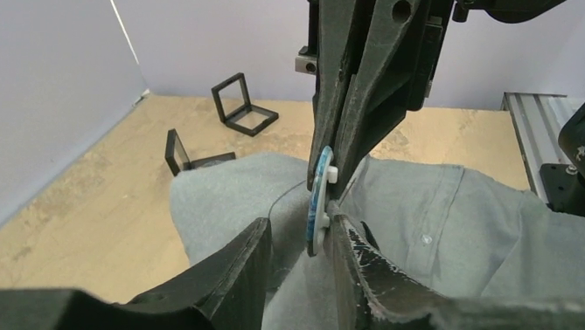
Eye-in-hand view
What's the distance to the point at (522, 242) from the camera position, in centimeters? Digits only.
38.7

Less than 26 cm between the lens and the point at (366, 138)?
Yes.

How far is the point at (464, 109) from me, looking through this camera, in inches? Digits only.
24.8

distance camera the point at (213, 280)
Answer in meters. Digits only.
0.086

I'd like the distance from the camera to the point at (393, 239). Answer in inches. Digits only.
16.9

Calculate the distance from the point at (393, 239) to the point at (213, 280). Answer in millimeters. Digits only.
373

